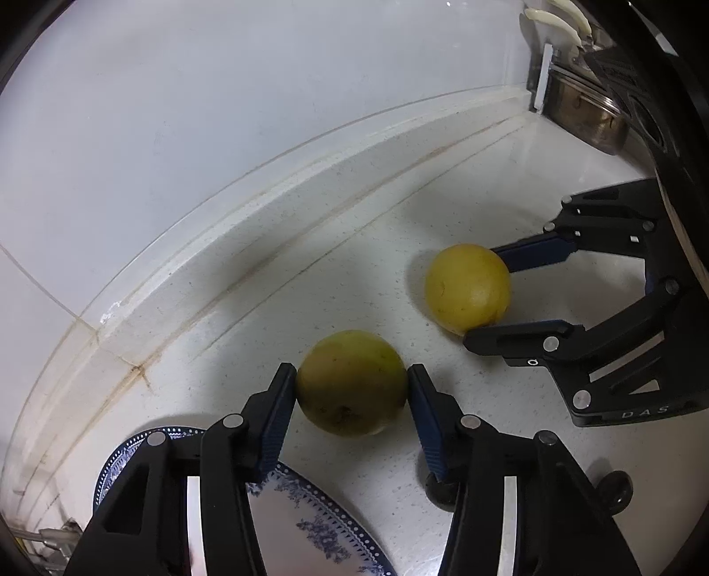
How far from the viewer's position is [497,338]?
10.7 cm

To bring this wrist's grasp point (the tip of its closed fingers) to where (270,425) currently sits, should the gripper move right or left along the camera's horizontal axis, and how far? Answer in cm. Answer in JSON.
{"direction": "left", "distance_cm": 2.5}

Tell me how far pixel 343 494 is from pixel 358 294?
0.382ft

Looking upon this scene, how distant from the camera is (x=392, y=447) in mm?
120

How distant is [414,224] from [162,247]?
0.584 feet

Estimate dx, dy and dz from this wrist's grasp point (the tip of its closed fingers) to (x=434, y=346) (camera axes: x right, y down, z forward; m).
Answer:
(0.047, -0.009, 0.016)

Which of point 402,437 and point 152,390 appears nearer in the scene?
point 402,437

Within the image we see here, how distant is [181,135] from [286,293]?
4.71 inches

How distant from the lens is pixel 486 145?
0.868 feet

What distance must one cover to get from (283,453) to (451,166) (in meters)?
0.28

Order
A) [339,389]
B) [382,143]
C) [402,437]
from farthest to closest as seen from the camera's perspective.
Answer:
[382,143] > [402,437] > [339,389]

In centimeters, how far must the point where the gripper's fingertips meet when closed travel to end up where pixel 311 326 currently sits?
4.3

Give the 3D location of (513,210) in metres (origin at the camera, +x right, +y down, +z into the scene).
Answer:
(0.144, -0.080, 0.200)

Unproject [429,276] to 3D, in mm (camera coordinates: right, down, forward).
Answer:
(40, -13, 135)

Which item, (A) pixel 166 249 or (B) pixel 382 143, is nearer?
(A) pixel 166 249

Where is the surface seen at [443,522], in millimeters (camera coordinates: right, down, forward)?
(45, 109, 95)

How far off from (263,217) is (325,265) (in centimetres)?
5.4

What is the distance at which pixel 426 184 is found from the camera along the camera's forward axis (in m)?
0.22

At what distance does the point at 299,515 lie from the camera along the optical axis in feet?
0.32

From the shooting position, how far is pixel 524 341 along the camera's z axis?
0.315ft

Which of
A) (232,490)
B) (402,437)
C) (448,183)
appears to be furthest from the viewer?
(448,183)

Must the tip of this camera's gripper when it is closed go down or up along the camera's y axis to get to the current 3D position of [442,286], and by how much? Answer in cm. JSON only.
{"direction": "up", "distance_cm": 4.2}

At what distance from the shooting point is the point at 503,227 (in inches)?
7.47

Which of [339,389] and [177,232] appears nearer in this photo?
[339,389]

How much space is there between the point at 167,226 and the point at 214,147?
2.14 inches

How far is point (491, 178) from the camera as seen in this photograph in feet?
0.74

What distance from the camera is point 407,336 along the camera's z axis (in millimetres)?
152
